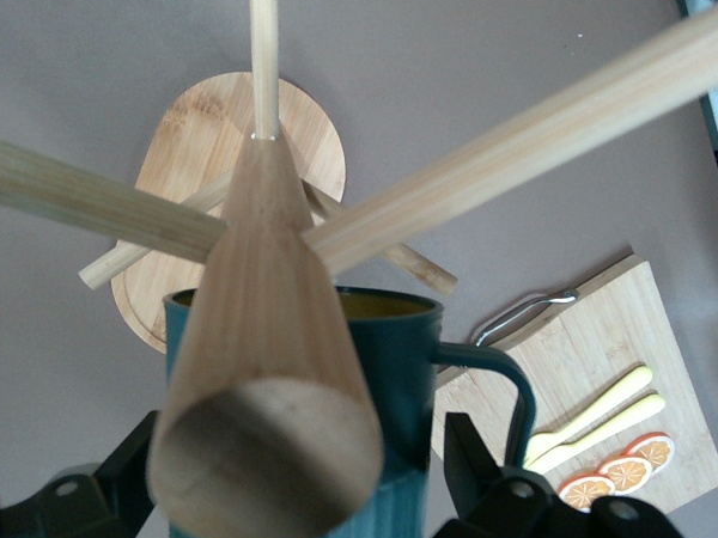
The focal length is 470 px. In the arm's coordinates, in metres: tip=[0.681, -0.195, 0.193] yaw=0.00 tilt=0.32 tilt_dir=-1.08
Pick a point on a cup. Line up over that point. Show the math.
Cup: at (395, 325)
Going straight down, the gripper lands at: (282, 252)
Error right in the image ~ 0.021 m
Error up in the image ~ 0.060 m, after correcting for the viewing angle (in raw pixels, the point is below the landing spot)
Image right, in the arm's axes = (cos(yaw), sin(yaw)) = (cos(0.00), sin(0.00)) = (1.000, 0.000)
Image up, in the arm's axes = (-sin(yaw), cos(yaw)) = (0.000, 1.000)
Move = error right * image right + error up * image up = 0.021 * (1.000, 0.000) + 0.060 * (0.000, 1.000) = (0.021, 0.060) m
New position = tip + move = (0.681, -0.195) + (0.021, 0.060) = (0.702, -0.135) m
Length of the move = sqrt(0.021**2 + 0.060**2) = 0.064 m
Lined up already (within 0.02 m)? 0.064 >= 0.02, so no
